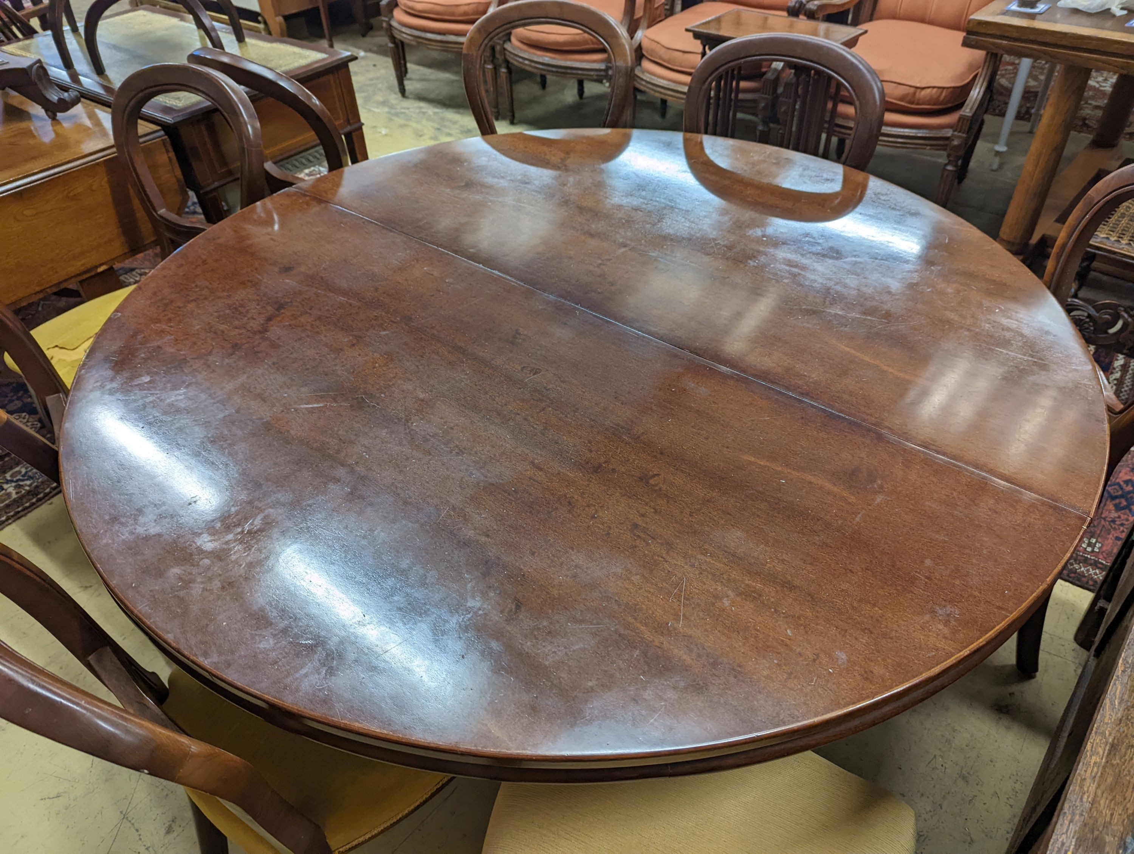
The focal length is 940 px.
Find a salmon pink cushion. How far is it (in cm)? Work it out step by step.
Location: (920, 64)
Endpoints: (859, 40), (972, 86)
Size in the image = √((972 - 859)² + (86 - 40)²) = 122 px
True size ≈ 45.0 cm
Distance from the camera = focal length × true size / size in the image = 940 × 45.0 / 122 = 346.7 cm
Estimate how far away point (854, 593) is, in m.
1.379
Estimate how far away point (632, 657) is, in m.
1.327
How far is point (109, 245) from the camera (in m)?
2.831
